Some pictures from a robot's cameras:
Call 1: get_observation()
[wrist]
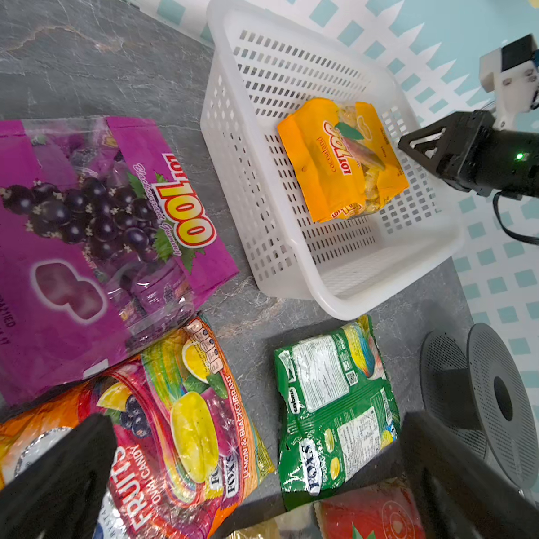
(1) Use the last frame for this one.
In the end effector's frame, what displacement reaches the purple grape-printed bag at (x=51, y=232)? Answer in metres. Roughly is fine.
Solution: left by 0.11 m, up by 0.03 m, forward by 0.09 m
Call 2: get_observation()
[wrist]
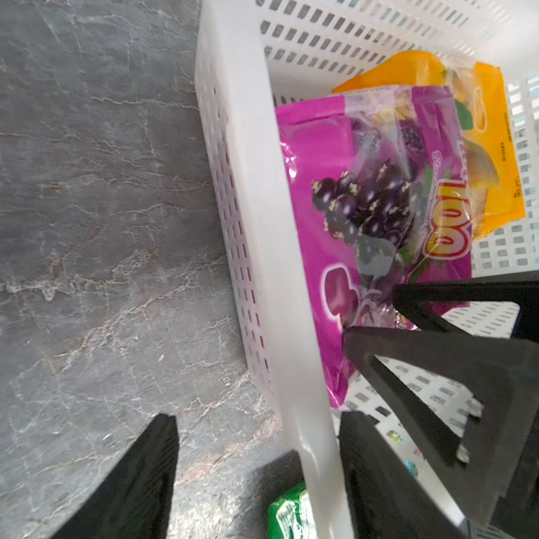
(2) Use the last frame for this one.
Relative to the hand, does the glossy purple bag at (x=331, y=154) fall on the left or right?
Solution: right
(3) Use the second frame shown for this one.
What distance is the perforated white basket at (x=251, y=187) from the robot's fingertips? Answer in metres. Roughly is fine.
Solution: 0.07 m
